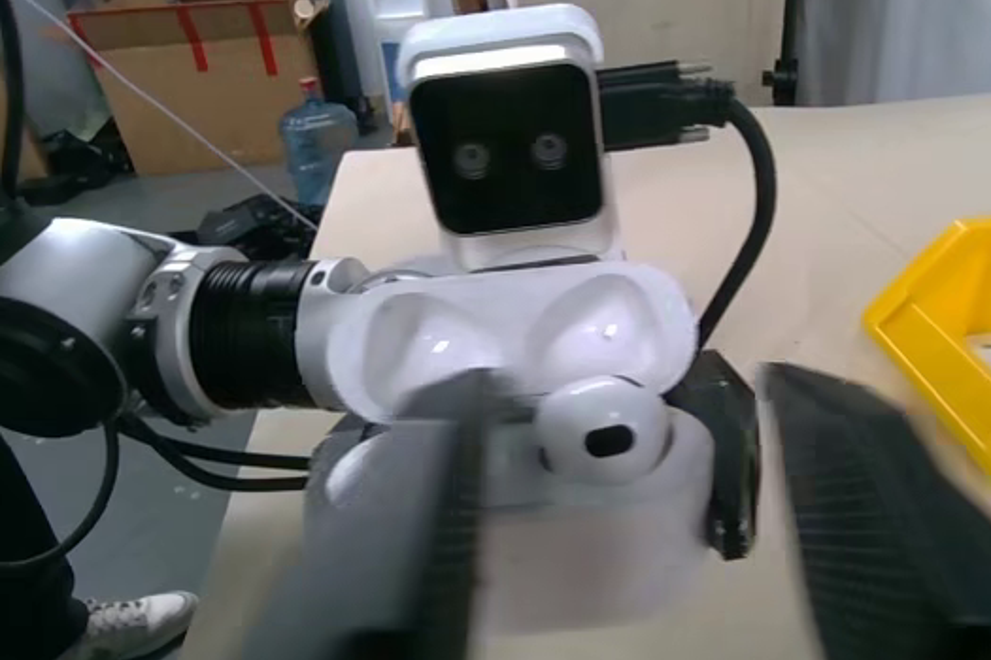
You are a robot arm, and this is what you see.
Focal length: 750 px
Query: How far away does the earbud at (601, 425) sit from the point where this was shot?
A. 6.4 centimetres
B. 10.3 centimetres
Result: B
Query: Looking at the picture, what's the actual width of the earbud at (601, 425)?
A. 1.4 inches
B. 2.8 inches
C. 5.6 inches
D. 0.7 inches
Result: D
